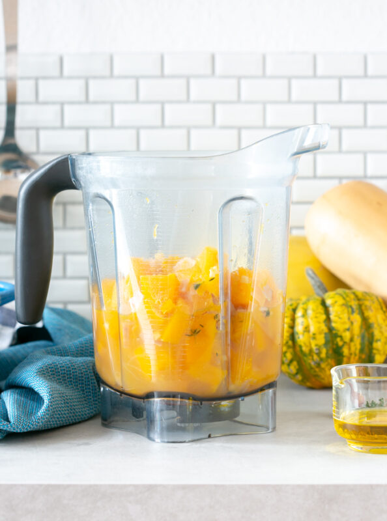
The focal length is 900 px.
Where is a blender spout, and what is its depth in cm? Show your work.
Position in the image: (284, 145)
Edges: (228, 159), (328, 133)
Apparent span = sqrt((328 - 228)**2 + (159 - 133)**2) = 103 px
True span ~ 8.4 cm
Depth = focal length * true span / apparent span = 900 * 8.4 / 103 = 73.4 cm
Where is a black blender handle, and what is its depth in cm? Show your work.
Position in the image: (37, 237)
Edges: (24, 323), (47, 163)
Apparent span = sqrt((47 - 24)**2 + (323 - 163)**2) = 162 px
True span ~ 13.9 cm
Depth = focal length * true span / apparent span = 900 * 13.9 / 162 = 77.2 cm
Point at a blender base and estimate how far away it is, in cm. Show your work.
Position in the image: (189, 415)
Edges: (101, 415), (274, 415)
Apparent span = 274 - 101 = 173 px
True span ~ 14.6 cm
Depth = focal length * true span / apparent span = 900 * 14.6 / 173 = 76.0 cm
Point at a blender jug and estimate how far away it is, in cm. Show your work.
Position in the image: (177, 279)
Edges: (159, 154), (198, 437)
Apparent span = sqrt((198 - 159)**2 + (437 - 154)**2) = 286 px
True span ~ 23.8 cm
Depth = focal length * true span / apparent span = 900 * 23.8 / 286 = 74.9 cm
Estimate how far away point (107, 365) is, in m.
0.780
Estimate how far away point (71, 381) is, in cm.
82.6
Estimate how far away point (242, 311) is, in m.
0.753
